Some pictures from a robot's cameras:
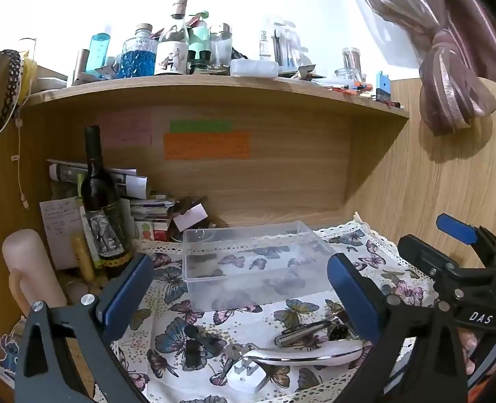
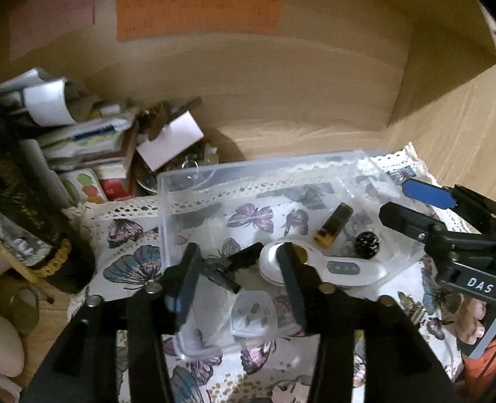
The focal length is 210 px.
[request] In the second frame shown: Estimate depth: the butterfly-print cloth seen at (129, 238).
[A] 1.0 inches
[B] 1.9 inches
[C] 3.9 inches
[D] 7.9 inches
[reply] D
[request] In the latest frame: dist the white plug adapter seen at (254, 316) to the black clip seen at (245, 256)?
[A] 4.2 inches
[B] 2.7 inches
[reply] B
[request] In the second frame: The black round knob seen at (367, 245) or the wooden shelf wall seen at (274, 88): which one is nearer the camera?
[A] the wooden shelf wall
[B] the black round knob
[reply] B
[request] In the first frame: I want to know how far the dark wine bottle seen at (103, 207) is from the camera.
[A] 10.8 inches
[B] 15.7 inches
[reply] A
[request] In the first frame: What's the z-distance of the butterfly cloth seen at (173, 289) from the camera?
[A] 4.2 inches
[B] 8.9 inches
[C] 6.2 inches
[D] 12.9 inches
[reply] D
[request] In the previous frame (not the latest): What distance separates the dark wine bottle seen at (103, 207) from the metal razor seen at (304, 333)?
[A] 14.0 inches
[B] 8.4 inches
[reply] A
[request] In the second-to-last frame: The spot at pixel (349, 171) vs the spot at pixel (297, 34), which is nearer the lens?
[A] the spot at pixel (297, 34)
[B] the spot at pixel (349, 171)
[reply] A
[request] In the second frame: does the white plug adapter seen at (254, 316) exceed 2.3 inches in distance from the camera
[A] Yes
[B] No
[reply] A
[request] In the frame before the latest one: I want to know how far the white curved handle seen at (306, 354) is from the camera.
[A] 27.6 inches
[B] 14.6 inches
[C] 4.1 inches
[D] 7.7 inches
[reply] D
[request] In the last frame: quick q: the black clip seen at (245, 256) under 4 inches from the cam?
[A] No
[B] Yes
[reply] A
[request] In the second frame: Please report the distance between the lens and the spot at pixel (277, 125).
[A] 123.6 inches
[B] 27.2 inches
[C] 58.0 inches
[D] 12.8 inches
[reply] D
